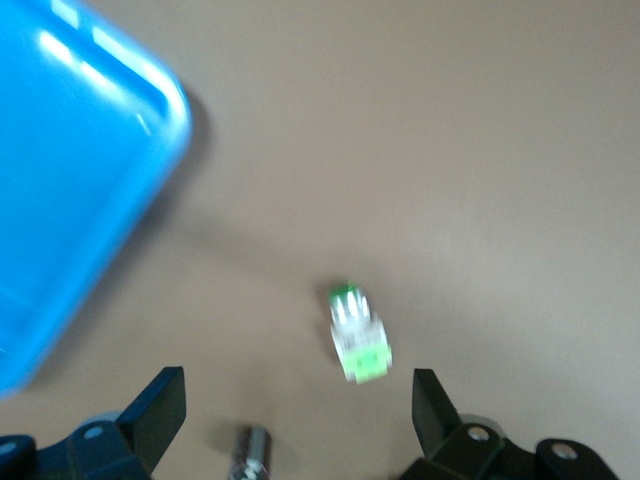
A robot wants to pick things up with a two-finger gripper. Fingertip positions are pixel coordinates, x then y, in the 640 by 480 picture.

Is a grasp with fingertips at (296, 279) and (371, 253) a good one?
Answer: No

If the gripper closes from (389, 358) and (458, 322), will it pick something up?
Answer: No

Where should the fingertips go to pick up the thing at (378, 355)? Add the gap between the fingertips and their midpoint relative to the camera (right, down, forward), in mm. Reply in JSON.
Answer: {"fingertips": [[318, 337], [389, 312]], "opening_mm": 57, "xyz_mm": [23, 61, 294]}

